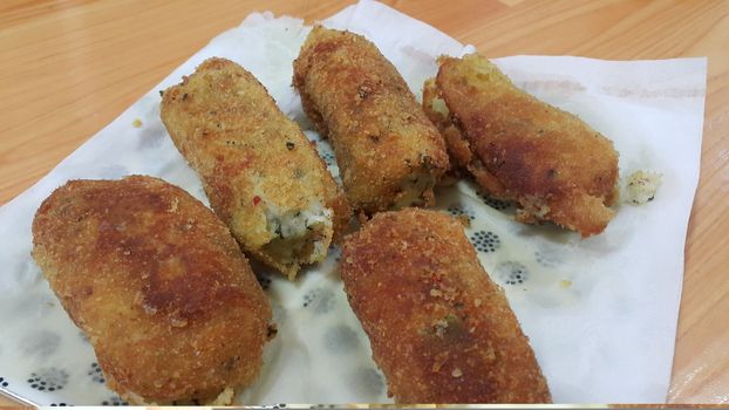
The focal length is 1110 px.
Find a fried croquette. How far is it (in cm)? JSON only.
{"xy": [152, 288], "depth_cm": 31.8}
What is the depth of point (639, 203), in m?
0.38
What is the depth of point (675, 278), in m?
0.35
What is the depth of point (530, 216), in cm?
37.6
